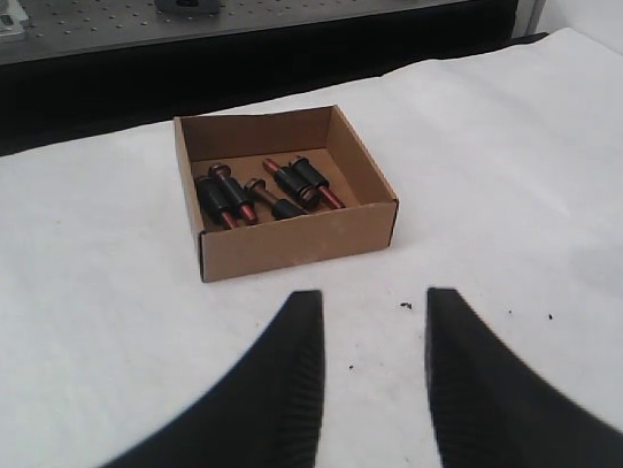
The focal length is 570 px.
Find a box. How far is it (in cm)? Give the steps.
Pixel: (298, 239)
Edge pixels: (186, 201), (375, 165)
Size in pixels = sqrt((375 - 186)^2 + (201 - 165)^2) = 192 px
Physical size: about 15.1 cm
Depth = focal length * physical size / size in pixels = 570 * 15.1 / 192 = 44.8 cm
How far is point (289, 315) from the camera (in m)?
0.102
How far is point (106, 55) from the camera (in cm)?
55.4
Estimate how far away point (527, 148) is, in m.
0.611
